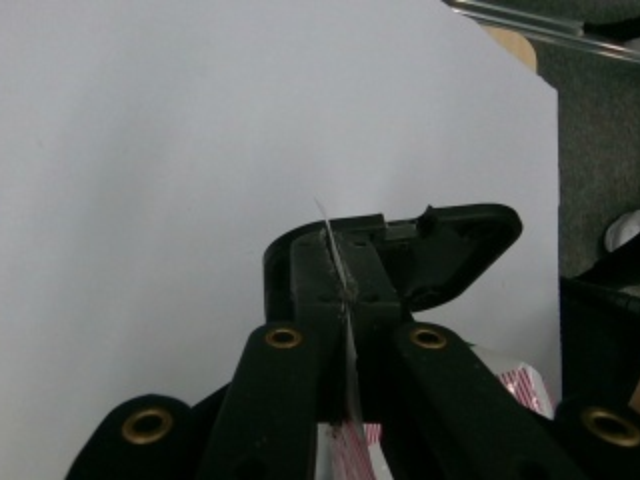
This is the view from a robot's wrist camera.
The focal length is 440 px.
The camera sees the bag @ x=337, y=257 at a depth of 10 centimetres.
The camera is separated from point x=619, y=271 by 51 centimetres.
From the lens, point x=375, y=209 is about 29 centimetres away.
